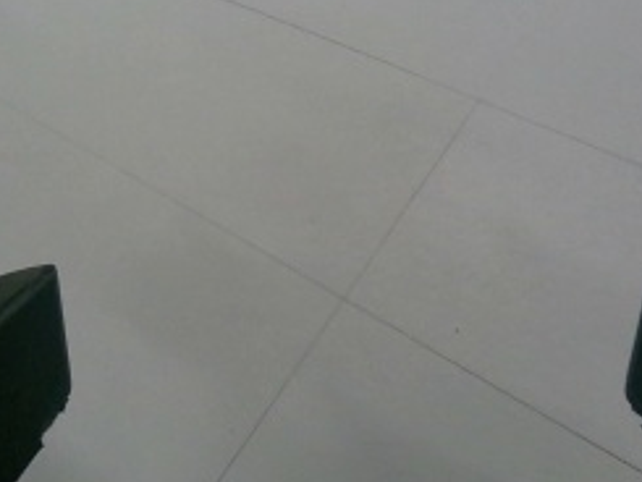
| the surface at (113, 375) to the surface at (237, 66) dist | 13.0 centimetres. |
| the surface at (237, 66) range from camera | 23.2 centimetres. |
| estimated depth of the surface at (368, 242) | 19.0 centimetres. |
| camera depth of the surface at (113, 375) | 17.5 centimetres. |
